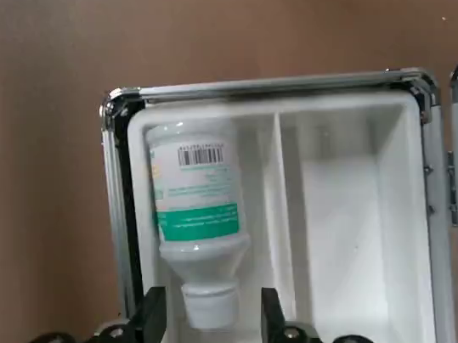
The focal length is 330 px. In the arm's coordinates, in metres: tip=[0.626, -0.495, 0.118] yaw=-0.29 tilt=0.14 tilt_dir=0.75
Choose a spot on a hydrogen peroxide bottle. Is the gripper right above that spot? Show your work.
Hydrogen peroxide bottle: pixel (200, 192)
Where the gripper would land: (214, 302)
Gap right in the image: about -0.006 m
Gap up in the image: about 0.052 m
Image right, in the arm's axes = (cos(yaw), sin(yaw)) = (cos(-0.29), sin(-0.29)) = (0.958, -0.286)
Image up, in the arm's axes = (-sin(yaw), cos(yaw)) = (0.286, 0.958)
Move = gap right * image right + gap up * image up = -0.006 * (0.958, -0.286) + 0.052 * (0.286, 0.958) = (0.009, 0.052) m
Goal = tip + move = (0.626, -0.495) + (0.009, 0.052) = (0.635, -0.443) m
Length of the move = sqrt(0.009^2 + 0.052^2) = 0.053 m
Lined up (within 0.02 m)? 0.053 >= 0.02, so no
